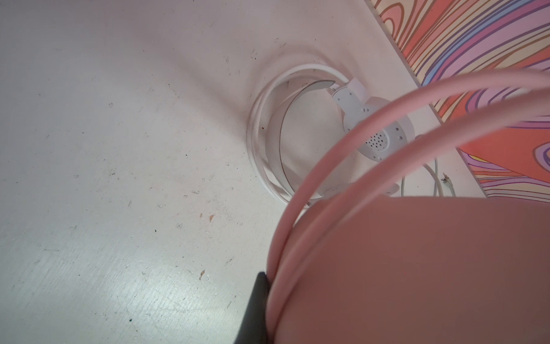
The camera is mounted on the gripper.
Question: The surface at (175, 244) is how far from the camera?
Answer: 0.230m

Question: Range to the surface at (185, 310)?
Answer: 0.240m

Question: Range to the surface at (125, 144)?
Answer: 0.202m

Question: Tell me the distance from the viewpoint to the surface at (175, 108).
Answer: 0.221m

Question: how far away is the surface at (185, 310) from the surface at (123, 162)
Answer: 0.171m

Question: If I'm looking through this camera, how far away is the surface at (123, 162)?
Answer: 0.202m

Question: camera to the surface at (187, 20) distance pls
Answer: 0.220m

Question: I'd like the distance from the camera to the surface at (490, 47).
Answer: 0.364m

